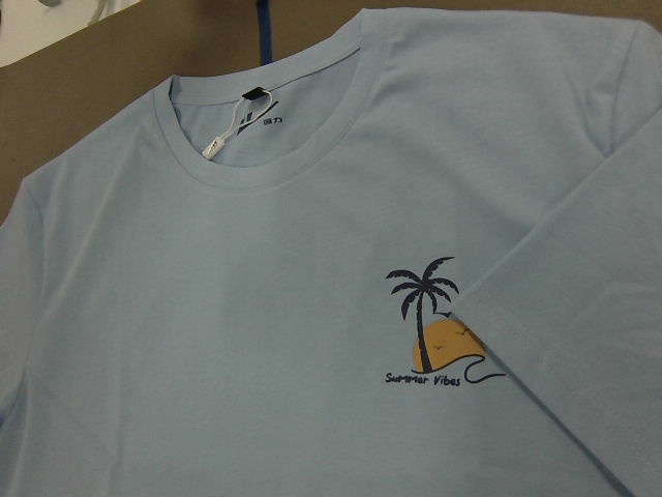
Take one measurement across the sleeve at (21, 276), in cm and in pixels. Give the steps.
Real span ≈ 17.7 cm
Edge pixels: (21, 184), (21, 381)
Span in the image = 381 − 184 = 197 px
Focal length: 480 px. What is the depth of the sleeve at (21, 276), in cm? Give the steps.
Distance = focal length × real span / span in the image = 480 × 17.7 / 197 = 43.1 cm
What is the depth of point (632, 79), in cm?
25.3
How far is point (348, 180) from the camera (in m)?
0.30
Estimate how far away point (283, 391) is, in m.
0.29
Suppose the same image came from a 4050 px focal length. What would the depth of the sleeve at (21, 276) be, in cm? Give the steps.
Distance = focal length × real span / span in the image = 4050 × 17.7 / 197 = 363.9 cm
